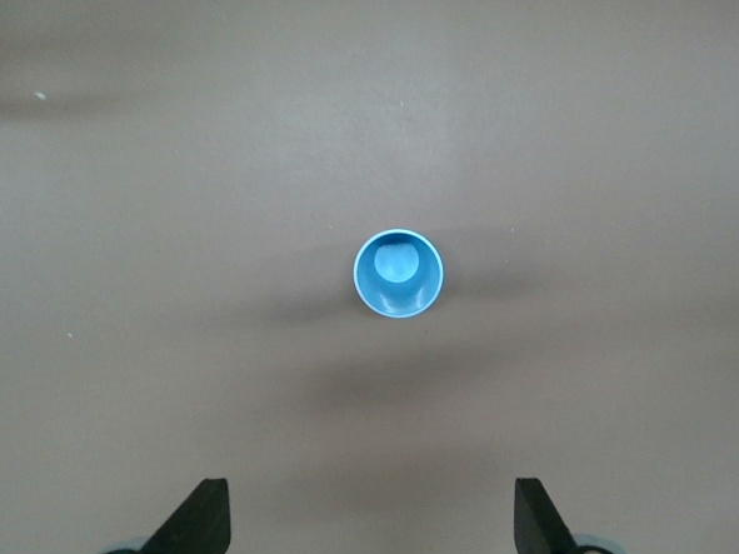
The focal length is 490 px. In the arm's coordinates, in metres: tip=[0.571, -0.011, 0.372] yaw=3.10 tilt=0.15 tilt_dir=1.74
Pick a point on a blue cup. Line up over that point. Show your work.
Blue cup: at (398, 271)
Where the gripper would land: (383, 286)
Gap right in the image: about 0.015 m
Gap up in the image: about 0.013 m
Image right, in the arm's axes = (cos(yaw), sin(yaw)) = (cos(3.10), sin(3.10)) = (-0.999, 0.042)
Image up, in the arm's axes = (-sin(yaw), cos(yaw)) = (-0.042, -0.999)
Move = gap right * image right + gap up * image up = 0.015 * (-0.999, 0.042) + 0.013 * (-0.042, -0.999) = (-0.016, -0.012) m
Goal = tip + move = (0.571, -0.011) + (-0.016, -0.012) = (0.555, -0.023) m
Distance to move = sqrt((-0.016)^2 + (-0.012)^2) = 0.02000 m
Lined up before moving (within 0.02 m)? 0.02000 >= 0.02, so no
